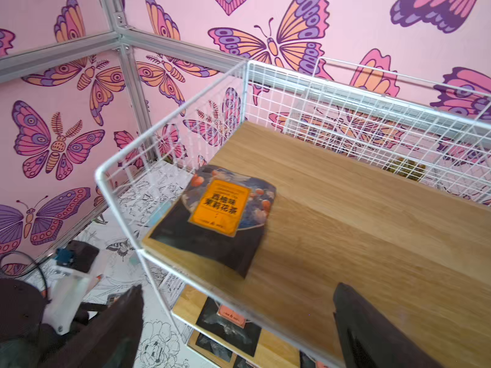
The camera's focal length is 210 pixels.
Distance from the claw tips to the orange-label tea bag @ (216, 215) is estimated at 0.076 metres.
